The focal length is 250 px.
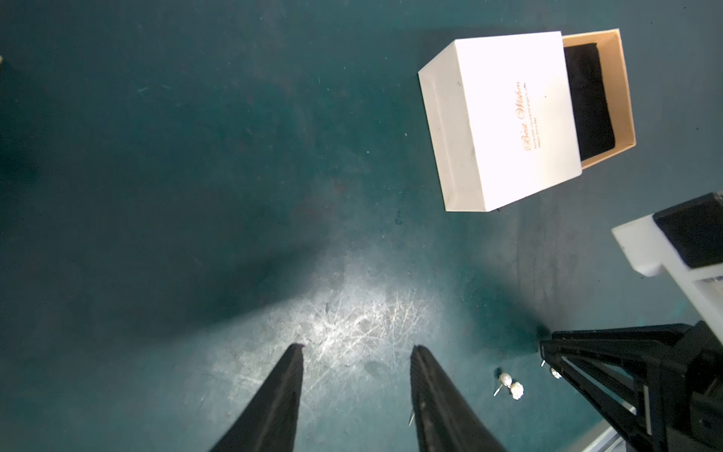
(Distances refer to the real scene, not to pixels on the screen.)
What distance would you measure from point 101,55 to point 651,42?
1.523ft

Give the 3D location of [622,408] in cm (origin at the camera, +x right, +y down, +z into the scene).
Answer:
(17.4, 11.7, 16.7)

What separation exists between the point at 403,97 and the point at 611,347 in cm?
20.8

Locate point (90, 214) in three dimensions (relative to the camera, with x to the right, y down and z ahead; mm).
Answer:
(-119, -1, 113)

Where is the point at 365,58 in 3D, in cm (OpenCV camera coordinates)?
(0.5, -9.2, 15.6)

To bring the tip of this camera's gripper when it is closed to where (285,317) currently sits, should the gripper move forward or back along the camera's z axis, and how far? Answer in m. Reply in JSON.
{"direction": "forward", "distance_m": 0.047}

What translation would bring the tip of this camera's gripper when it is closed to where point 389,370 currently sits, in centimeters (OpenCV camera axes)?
(2.1, 4.3, 7.1)

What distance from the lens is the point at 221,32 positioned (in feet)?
0.424

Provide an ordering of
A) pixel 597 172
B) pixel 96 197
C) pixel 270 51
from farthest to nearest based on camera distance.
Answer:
pixel 597 172
pixel 270 51
pixel 96 197

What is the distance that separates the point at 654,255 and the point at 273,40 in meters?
0.240

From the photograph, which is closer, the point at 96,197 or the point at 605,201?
the point at 96,197

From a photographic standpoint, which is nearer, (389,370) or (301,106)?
(301,106)

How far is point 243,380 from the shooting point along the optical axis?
0.136m

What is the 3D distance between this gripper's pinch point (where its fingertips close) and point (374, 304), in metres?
0.067

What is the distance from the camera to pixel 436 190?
176mm

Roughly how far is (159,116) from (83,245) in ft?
0.209

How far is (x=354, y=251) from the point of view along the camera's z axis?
15.6 cm

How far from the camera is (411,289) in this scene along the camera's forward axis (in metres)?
0.171

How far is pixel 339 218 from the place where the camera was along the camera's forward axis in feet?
0.500

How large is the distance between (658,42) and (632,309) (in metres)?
0.267

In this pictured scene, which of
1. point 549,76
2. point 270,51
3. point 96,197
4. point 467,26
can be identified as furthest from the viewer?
point 467,26

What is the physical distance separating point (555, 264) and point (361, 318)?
18.2 cm

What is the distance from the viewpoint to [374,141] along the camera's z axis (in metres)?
0.159

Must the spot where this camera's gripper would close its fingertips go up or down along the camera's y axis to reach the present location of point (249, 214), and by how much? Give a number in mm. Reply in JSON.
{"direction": "up", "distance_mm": 53}

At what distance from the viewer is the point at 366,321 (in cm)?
16.0

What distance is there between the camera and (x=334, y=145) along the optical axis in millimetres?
151

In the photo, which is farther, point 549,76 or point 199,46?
point 549,76
